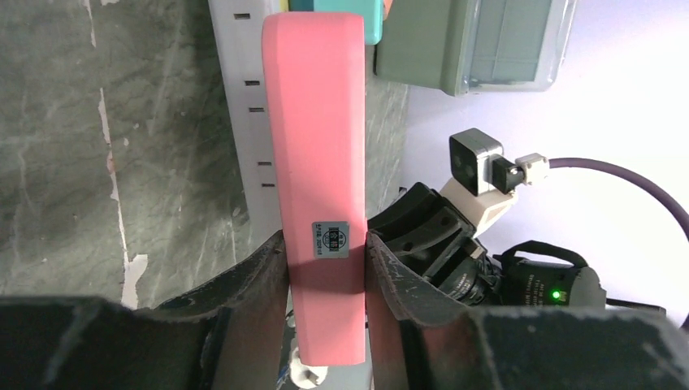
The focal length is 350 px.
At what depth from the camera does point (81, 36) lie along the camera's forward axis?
0.452ft

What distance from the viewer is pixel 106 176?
15.7 cm

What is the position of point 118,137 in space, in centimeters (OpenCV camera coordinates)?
(-10.3, -2.7, 15.9)

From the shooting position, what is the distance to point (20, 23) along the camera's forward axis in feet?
0.394

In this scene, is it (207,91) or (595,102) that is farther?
(595,102)

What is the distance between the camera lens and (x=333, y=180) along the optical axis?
121 mm

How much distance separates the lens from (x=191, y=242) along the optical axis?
0.700 feet

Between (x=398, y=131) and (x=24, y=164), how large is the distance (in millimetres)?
575

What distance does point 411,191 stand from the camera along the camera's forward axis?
28.8 cm

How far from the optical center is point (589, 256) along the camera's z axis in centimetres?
68.0

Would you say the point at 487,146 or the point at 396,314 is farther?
the point at 487,146

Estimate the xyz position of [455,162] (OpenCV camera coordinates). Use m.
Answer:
(0.090, -0.028, 0.283)

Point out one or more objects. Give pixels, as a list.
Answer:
- plug (307, 374)

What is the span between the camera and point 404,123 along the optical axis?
2.216 feet

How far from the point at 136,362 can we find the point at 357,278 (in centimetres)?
10.3

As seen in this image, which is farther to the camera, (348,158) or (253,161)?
(253,161)

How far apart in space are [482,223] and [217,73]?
210 mm

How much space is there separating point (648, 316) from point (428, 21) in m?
0.431
